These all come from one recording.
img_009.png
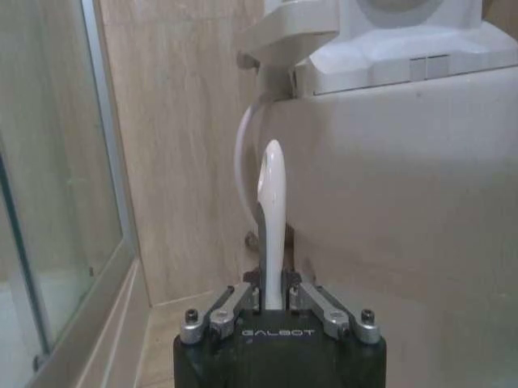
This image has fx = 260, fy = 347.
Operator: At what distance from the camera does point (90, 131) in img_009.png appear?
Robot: 0.537 m, roughly.
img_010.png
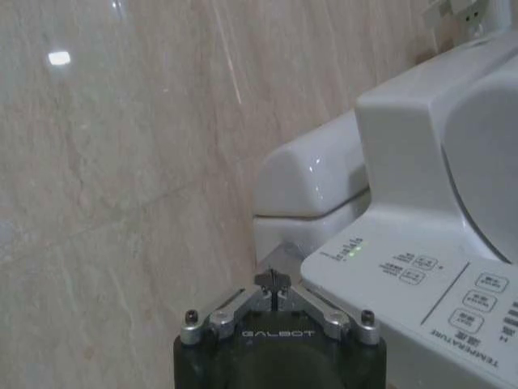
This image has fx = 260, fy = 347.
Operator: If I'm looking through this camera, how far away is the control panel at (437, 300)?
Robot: The depth is 0.165 m.
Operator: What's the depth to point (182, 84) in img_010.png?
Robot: Approximately 0.425 m.
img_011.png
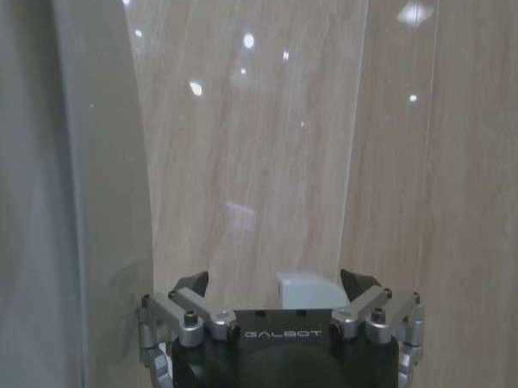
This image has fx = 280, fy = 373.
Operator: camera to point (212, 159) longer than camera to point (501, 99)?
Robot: Yes.
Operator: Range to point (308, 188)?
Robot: The camera is 0.532 m from point (308, 188).
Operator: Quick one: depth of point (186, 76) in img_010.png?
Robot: Depth: 0.419 m.
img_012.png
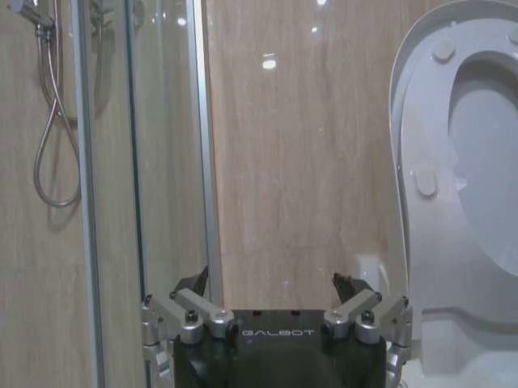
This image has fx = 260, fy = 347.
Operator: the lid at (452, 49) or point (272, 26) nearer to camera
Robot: That's the lid at (452, 49).
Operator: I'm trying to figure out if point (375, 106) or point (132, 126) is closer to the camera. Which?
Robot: Should be point (132, 126).
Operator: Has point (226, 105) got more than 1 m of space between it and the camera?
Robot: No.
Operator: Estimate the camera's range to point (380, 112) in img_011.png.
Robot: That's 0.519 m.
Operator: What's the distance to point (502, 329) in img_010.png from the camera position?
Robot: Roughly 0.137 m from the viewpoint.
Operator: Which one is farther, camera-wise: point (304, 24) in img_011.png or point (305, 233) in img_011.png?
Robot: It would be point (304, 24) in img_011.png.
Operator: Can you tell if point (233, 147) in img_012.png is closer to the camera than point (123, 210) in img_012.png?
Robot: No.
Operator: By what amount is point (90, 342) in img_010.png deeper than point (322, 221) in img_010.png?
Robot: 0.128 m, approximately.
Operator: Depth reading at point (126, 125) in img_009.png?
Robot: It's 0.576 m away.
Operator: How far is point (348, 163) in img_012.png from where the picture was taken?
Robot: Around 0.704 m.
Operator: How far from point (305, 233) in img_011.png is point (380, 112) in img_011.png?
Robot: About 0.222 m, straight-line.
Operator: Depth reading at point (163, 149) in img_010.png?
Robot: It's 0.464 m away.
